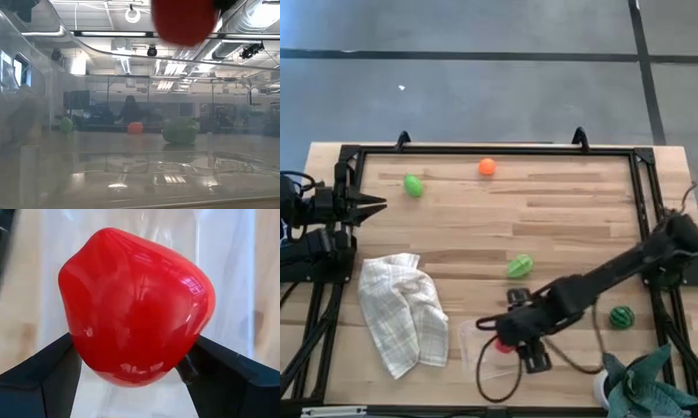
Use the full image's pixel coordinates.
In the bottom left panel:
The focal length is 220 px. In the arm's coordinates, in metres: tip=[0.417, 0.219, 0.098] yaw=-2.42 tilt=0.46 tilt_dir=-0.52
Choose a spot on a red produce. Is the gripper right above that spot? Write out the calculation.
Red produce: at (137, 305)
Going straight down, the gripper lands at: (132, 337)
Error right in the image ≈ 0.005 m
Error up in the image ≈ 0.013 m
Image right, in the arm's axes = (cos(yaw), sin(yaw)) = (cos(-2.42), sin(-2.42)) = (-0.751, -0.661)
Image up, in the arm's axes = (-sin(yaw), cos(yaw)) = (0.661, -0.751)
Move = error right × image right + error up × image up = 0.005 × (-0.751, -0.661) + 0.013 × (0.661, -0.751) = (0.005, -0.013) m
New position = tip + move = (0.417, 0.219) + (0.005, -0.013) = (0.422, 0.206) m
Distance to move = √(0.005² + (-0.013)²) = 0.014 m
Lined up (within 0.02 m)? 0.014 < 0.02, so yes
